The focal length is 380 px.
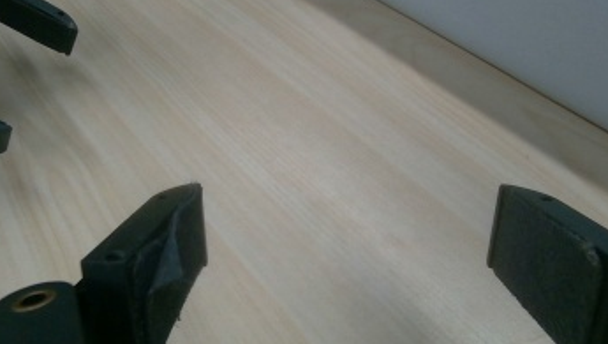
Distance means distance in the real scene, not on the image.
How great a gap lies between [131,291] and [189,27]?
22.2cm

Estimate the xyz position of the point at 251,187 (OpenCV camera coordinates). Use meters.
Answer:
(-0.025, 0.008, 0.183)

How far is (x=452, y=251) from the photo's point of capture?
15.7 centimetres

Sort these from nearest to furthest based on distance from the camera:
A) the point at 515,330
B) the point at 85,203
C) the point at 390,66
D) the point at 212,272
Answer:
the point at 515,330 → the point at 212,272 → the point at 85,203 → the point at 390,66

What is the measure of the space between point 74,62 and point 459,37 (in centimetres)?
23.2

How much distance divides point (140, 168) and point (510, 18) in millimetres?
191

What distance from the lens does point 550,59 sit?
17.0 cm

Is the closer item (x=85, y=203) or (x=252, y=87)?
(x=85, y=203)

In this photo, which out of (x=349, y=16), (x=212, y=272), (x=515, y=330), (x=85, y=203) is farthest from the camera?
(x=349, y=16)

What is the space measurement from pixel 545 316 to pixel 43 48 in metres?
0.30

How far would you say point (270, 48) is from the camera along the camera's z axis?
231 millimetres

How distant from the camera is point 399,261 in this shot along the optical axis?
157mm

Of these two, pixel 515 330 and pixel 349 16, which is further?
pixel 349 16

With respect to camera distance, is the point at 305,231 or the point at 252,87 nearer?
the point at 305,231

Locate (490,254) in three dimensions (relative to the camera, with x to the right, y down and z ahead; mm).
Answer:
(48, 21, 97)

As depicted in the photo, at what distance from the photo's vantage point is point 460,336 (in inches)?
5.51

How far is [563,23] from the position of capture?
0.15m

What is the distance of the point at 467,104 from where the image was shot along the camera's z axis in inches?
7.62

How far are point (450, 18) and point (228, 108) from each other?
12.7 cm

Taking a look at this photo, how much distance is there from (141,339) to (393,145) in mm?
146

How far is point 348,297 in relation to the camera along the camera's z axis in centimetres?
15.2

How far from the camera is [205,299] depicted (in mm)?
158

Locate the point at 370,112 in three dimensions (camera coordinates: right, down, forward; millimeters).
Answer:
(35, -31, 198)
